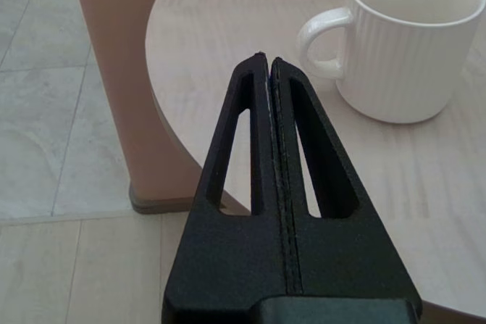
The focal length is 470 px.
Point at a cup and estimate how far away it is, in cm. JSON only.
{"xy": [408, 64], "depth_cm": 30.5}
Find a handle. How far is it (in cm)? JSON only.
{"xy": [333, 19], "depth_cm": 31.8}
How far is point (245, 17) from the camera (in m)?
0.452
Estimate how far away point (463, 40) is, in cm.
29.8
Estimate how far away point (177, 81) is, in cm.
38.7
